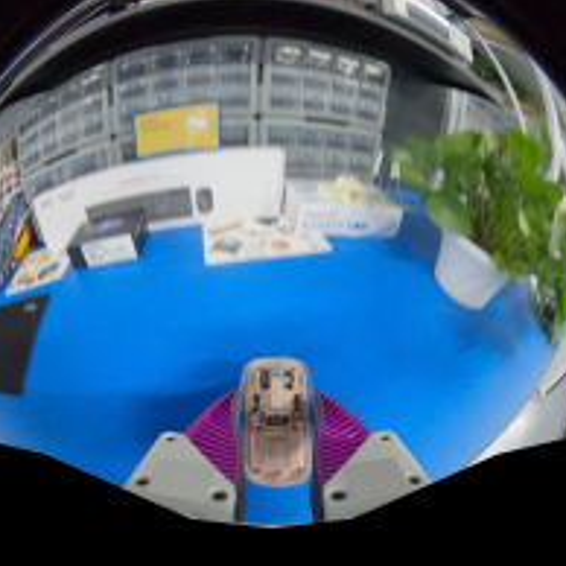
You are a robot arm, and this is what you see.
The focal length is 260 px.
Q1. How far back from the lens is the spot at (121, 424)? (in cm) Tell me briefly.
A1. The spot at (121, 424) has a depth from the camera of 18.4 cm.

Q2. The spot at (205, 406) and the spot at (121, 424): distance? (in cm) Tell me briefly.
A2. The distance separating the spot at (205, 406) and the spot at (121, 424) is roughly 9.4 cm.

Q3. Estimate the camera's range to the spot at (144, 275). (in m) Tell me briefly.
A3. Looking through the camera, the spot at (144, 275) is about 0.353 m away.

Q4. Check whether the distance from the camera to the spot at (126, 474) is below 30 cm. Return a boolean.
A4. True

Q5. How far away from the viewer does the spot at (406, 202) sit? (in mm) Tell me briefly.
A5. The distance between the lens and the spot at (406, 202) is 675 mm.

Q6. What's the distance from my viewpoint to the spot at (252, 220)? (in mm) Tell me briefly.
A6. Looking through the camera, the spot at (252, 220) is about 490 mm away.

